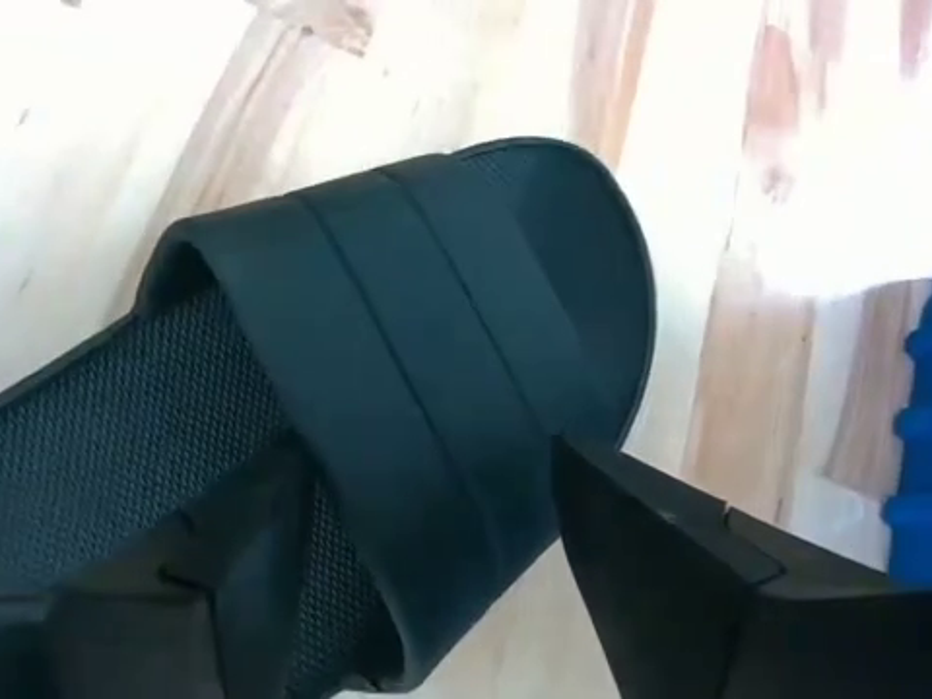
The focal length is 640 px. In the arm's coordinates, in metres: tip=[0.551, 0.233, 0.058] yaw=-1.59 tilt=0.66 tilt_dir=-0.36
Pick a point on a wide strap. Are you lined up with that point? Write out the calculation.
Wide strap: pixel (352, 369)
Spot straight below the gripper: (450, 453)
Offset right in the image ≈ -0.018 m
Offset up in the image ≈ 0.013 m
Image right, in the arm's axes = (cos(yaw), sin(yaw)) = (cos(-1.59), sin(-1.59)) = (-0.019, -1.000)
Image up, in the arm's axes = (-sin(yaw), cos(yaw)) = (1.000, -0.019)
Move = offset right × image right + offset up × image up = -0.018 × (-0.019, -1.000) + 0.013 × (1.000, -0.019) = (0.013, 0.018) m
Target = tip + move = (0.551, 0.233) + (0.013, 0.018) = (0.564, 0.251) m
Distance to move = √(0.013² + 0.018²) = 0.022 m
Lined up (within 0.02 m)? 0.022 ≥ 0.02, so no
